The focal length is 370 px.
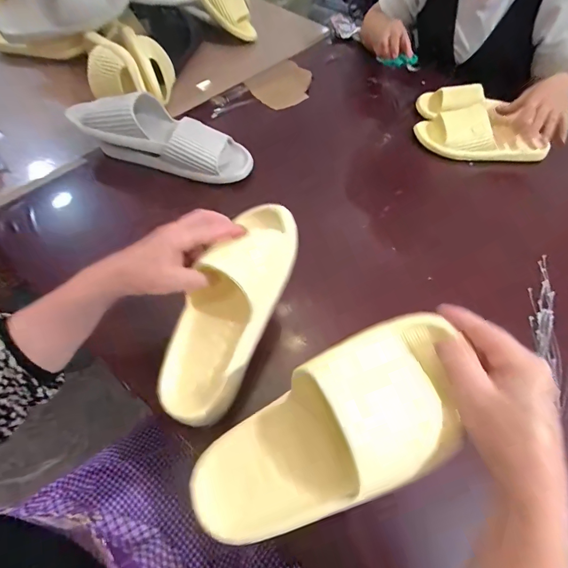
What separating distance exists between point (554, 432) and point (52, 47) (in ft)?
3.289

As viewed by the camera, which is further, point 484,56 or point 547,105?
point 484,56

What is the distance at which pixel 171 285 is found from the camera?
37.7cm

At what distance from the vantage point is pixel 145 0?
0.754 meters

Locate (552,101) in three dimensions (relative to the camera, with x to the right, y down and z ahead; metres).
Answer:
(0.496, -0.338, 0.695)

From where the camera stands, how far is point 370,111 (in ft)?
2.637

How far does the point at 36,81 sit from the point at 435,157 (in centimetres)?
85.5

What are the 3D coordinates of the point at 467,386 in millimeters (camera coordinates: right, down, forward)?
(129, 72, 266)

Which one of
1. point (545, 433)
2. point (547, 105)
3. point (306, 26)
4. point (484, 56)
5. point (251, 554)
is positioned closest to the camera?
point (545, 433)

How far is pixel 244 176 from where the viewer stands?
639 millimetres

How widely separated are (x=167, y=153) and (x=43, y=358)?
38.6cm

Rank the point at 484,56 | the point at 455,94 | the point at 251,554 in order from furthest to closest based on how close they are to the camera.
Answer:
the point at 484,56 → the point at 455,94 → the point at 251,554

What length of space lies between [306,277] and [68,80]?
26.01 inches

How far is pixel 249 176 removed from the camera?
644 mm

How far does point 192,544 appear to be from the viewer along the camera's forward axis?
50.0 cm

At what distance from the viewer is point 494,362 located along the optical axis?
26.7 cm

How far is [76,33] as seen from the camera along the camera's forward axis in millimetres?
698

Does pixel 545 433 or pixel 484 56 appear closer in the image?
pixel 545 433

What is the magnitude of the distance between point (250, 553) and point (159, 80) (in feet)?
2.768

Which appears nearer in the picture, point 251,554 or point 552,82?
point 251,554

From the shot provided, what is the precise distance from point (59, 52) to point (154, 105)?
29.8cm

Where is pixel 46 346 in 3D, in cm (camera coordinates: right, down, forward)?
(-24.2, 6.3, 37.1)

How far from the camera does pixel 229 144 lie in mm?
657
